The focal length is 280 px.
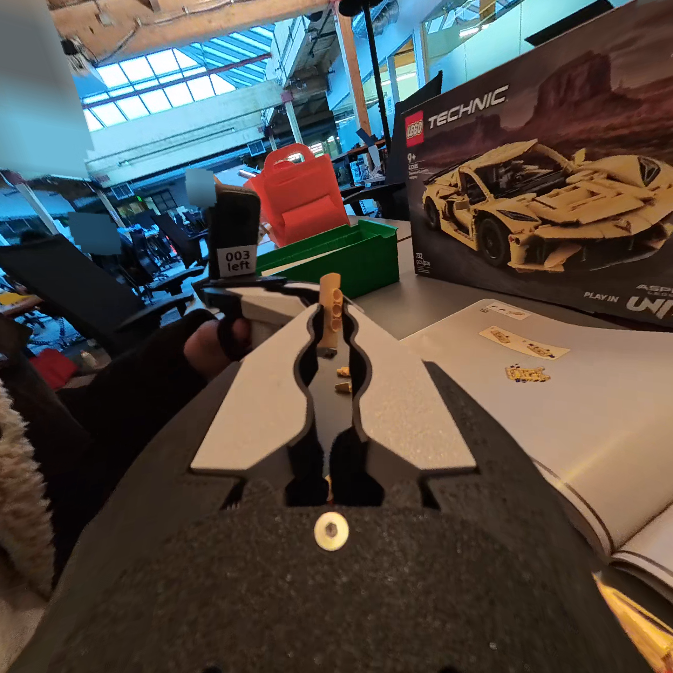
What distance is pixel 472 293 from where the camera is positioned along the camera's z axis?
440 millimetres

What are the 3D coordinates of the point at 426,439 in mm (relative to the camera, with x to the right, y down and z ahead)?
(22, 25, 70)

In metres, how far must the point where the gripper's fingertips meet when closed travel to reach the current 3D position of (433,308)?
0.320

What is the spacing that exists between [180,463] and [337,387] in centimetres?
27.4

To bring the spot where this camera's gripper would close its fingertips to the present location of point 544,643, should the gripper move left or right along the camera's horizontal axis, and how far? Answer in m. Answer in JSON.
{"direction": "right", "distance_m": 0.029}

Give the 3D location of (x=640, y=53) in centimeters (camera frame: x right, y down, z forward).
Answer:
(23.8, -22.1, 22.1)

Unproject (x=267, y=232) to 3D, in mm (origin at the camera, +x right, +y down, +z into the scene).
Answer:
(-226, -342, 933)

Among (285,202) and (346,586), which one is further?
(285,202)

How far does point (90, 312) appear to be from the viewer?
36.37 inches

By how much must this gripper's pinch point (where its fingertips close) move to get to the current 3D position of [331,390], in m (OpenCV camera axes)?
(-0.006, 0.081, 0.193)

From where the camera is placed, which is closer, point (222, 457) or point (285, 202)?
point (222, 457)

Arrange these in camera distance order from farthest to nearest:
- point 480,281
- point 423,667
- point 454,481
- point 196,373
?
point 480,281, point 196,373, point 454,481, point 423,667

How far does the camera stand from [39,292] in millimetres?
817

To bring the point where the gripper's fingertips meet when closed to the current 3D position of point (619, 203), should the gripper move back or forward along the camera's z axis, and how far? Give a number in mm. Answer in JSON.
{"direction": "forward", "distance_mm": 113}

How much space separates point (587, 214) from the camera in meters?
0.289

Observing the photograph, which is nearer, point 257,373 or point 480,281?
point 257,373

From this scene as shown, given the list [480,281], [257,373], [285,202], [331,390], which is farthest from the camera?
[285,202]

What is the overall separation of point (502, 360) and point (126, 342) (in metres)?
1.100

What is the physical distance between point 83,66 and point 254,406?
5064 mm

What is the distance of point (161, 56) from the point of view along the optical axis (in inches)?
181.54

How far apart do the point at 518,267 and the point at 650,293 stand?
129mm

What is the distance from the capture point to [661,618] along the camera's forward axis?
135mm

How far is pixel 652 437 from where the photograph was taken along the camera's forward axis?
6.88 inches

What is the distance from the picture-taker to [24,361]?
0.869 ft

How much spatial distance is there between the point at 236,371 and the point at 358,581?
6.5 centimetres

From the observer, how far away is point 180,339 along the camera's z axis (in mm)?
305

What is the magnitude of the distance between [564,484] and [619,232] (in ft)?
0.850
